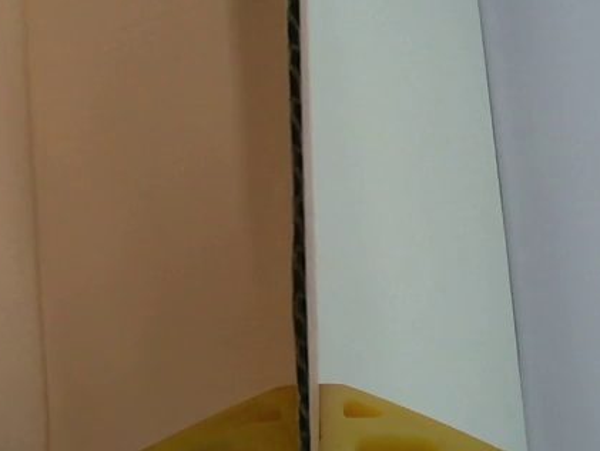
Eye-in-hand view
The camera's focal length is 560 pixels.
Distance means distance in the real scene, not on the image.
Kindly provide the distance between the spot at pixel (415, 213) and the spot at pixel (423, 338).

3.0 in

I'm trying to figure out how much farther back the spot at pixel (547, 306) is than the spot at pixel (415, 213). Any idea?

4.5 in

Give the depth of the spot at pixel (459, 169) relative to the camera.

15.2 in

